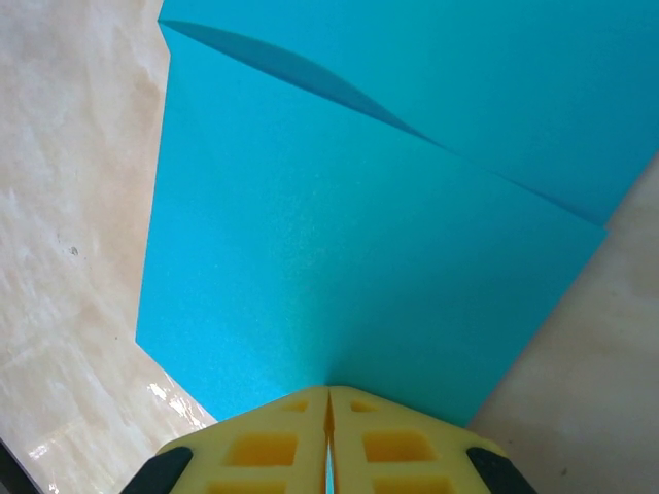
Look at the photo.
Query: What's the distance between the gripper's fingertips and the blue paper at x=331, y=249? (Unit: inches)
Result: around 1.5 in
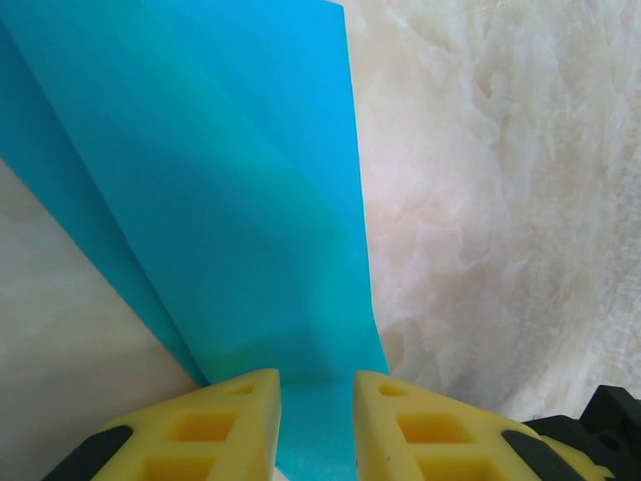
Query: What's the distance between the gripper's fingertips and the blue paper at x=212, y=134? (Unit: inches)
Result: around 2.4 in
